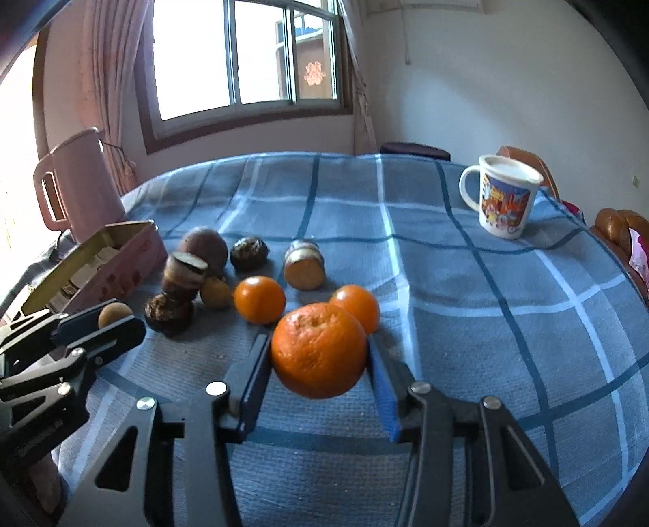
Let me know whether the large round orange located at (319, 344) exceeds 30 millimeters in width. (Y/N)
Answer: Y.
I need to know which of the small brown oval fruit located at (215, 291) and the large round orange located at (319, 344) is farther from the camera.
Answer: The small brown oval fruit.
